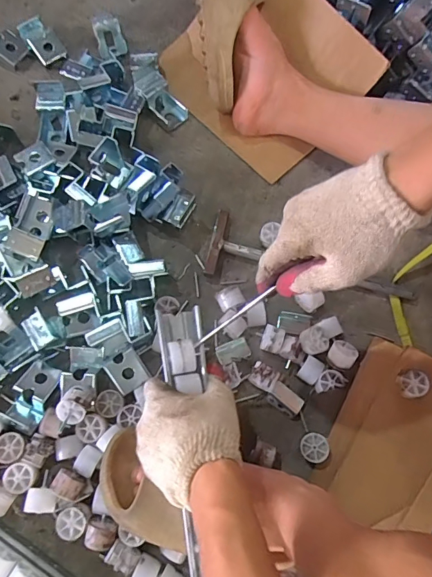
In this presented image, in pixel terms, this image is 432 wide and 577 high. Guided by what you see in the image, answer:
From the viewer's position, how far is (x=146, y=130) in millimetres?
682

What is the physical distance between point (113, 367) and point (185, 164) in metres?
0.333

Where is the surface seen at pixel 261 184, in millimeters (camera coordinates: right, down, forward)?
(71, -162, 651)

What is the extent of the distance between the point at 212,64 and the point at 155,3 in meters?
0.278

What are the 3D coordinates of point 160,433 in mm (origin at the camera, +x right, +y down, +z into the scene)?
(-51, 134, 386)

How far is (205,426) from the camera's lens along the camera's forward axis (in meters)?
0.376

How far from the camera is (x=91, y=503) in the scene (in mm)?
502

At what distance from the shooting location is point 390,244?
0.300 metres

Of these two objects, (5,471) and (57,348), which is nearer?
(5,471)

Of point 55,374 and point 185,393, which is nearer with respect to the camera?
point 185,393

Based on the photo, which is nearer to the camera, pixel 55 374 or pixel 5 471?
pixel 5 471

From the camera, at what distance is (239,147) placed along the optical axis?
0.678 meters

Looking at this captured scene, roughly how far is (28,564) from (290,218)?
47.1cm

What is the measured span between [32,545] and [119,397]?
194 mm

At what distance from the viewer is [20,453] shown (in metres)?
0.510

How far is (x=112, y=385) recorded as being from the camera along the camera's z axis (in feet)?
1.769

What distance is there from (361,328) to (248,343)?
0.160m

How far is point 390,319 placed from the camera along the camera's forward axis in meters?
0.588

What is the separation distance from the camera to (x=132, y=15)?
2.474ft

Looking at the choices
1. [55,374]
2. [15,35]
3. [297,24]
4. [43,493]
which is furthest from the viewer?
[15,35]

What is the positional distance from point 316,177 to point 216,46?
0.241 m

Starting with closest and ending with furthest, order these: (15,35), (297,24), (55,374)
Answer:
(55,374) → (297,24) → (15,35)

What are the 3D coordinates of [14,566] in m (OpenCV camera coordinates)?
(-0.222, 0.305, 0.459)
